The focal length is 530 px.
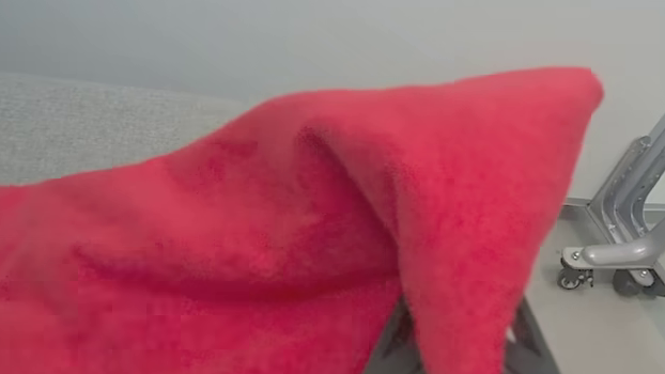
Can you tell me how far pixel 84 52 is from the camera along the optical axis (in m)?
0.646

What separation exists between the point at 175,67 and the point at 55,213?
0.527 meters

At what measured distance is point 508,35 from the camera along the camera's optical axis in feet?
2.217

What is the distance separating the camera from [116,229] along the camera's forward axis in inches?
6.19

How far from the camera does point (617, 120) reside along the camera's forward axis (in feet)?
2.598

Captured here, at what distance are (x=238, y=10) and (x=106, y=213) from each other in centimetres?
50.5

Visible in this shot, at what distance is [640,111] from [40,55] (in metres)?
0.808

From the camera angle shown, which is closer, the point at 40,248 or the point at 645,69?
the point at 40,248

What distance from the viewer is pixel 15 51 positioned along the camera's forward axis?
2.091 ft

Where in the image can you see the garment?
(144,337)

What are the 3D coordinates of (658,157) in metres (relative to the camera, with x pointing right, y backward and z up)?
(0.563, -0.832, 0.057)

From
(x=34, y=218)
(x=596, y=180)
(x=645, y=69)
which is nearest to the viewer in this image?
(x=34, y=218)

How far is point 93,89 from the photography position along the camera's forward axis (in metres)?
0.371

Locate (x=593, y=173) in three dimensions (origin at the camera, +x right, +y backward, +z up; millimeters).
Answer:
(459, -869, 27)

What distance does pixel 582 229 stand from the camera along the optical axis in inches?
35.88

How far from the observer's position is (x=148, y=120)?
1.164 feet

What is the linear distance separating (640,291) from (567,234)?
0.162 metres
